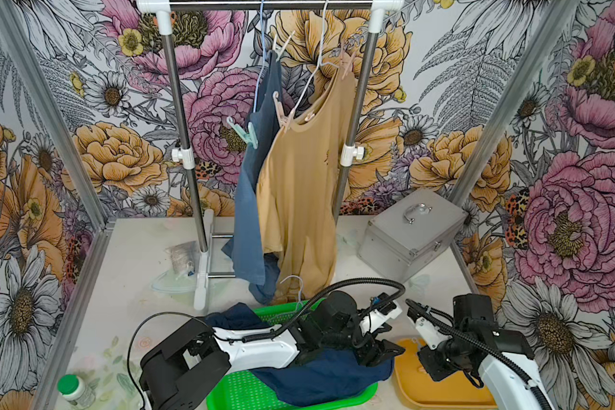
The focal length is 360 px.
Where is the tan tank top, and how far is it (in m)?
(302, 157), 0.696 m
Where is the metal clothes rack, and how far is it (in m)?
(380, 4), 0.599 m
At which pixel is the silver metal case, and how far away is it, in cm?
(400, 242), 97.1 cm
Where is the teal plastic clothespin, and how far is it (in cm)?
(249, 136), 63.2 cm
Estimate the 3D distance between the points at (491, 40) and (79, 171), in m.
1.14
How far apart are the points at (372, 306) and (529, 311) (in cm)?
50.7
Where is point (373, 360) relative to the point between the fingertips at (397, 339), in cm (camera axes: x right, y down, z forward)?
-6.8, 2.7, -5.7
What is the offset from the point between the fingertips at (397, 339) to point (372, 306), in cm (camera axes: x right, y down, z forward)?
-8.1, -8.7, -9.2
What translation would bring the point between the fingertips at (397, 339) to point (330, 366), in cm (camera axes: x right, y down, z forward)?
-13.8, 6.5, 2.7
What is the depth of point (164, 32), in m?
0.62
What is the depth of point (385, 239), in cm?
99.7
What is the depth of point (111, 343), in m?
0.95
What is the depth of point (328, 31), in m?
0.84
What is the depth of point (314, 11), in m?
0.81
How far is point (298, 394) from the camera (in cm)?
84.9
